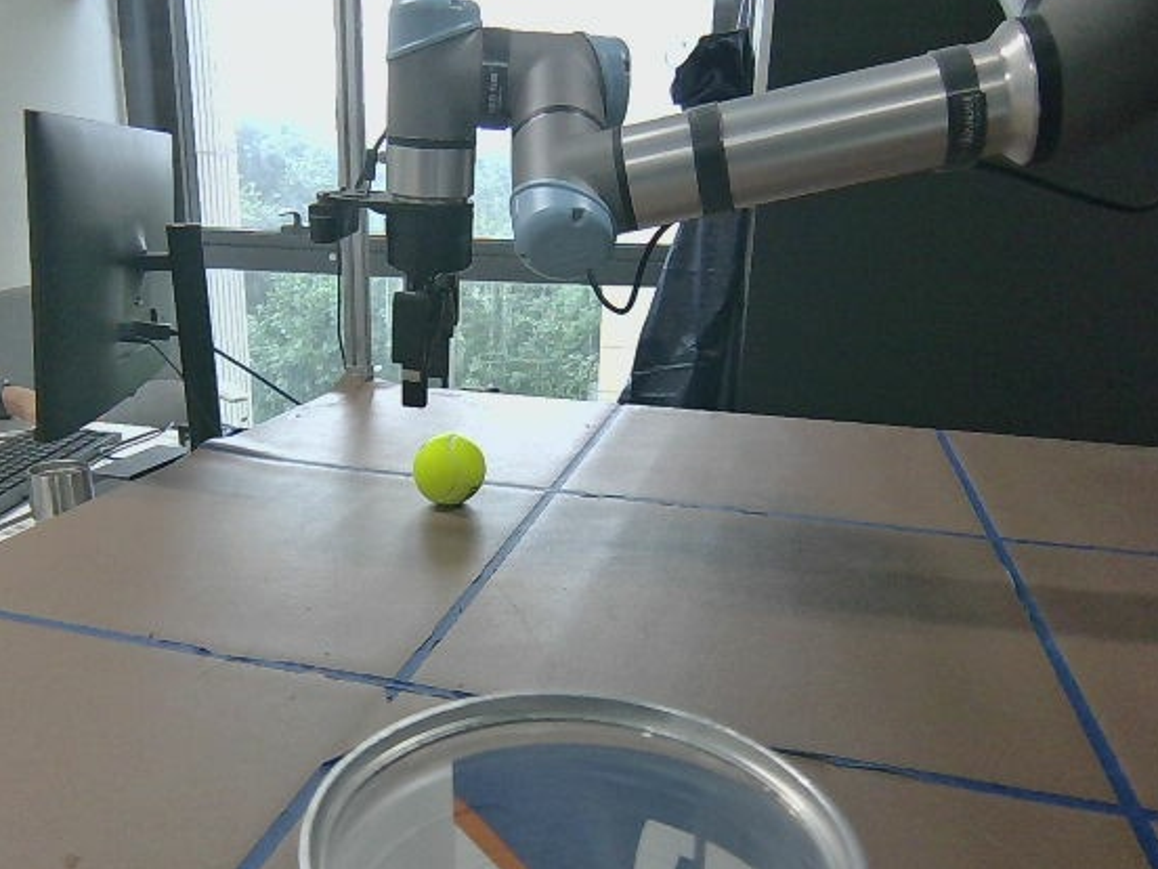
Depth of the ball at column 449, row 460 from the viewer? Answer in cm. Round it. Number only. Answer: 89
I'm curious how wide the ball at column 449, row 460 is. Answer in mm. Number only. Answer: 68
